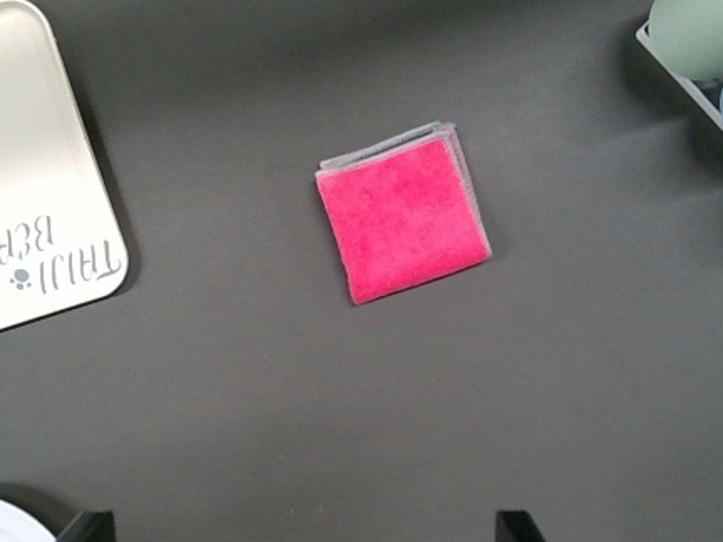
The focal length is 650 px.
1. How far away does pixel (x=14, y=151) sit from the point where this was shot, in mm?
568
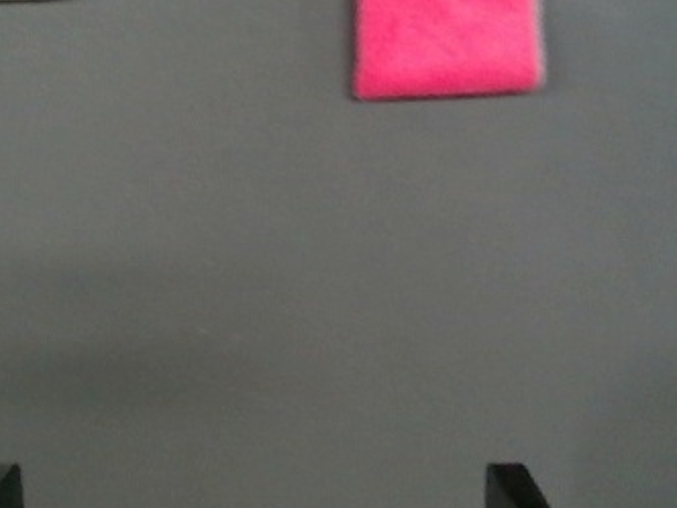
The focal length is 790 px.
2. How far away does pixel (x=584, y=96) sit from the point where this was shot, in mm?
535
